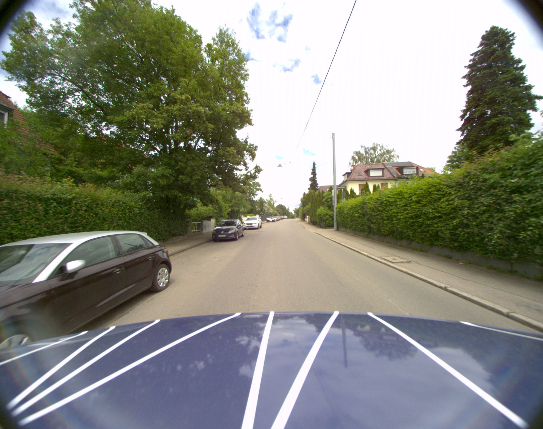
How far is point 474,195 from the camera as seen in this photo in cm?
498

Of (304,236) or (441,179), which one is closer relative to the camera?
(441,179)

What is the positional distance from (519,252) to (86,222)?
11.4 m

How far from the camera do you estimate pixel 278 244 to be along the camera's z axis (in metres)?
11.2

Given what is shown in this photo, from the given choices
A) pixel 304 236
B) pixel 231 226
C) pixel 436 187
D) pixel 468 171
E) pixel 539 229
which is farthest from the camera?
pixel 304 236

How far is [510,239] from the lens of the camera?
161 inches

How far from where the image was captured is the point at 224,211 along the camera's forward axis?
24.8m

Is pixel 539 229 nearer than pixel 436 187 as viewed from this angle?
Yes

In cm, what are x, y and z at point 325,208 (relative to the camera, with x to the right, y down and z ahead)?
(624, -95, 2263)

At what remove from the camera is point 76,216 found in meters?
5.87

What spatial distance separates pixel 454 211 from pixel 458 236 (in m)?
0.71

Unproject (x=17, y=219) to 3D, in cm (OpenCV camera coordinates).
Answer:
(-604, 6, 451)

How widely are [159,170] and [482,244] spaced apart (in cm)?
1197

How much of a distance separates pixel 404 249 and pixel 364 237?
159 inches

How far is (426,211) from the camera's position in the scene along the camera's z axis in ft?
21.6

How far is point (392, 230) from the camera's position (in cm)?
852

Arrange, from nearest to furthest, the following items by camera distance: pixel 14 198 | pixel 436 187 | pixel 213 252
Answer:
1. pixel 14 198
2. pixel 436 187
3. pixel 213 252

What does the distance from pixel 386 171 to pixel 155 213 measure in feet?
128

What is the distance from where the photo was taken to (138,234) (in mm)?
8588

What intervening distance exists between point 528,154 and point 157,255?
8.22 m

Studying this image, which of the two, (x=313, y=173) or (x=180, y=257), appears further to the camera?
(x=313, y=173)

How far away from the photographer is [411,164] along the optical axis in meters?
36.6

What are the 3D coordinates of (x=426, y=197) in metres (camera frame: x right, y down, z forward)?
(5.39, -0.68, 6.69)
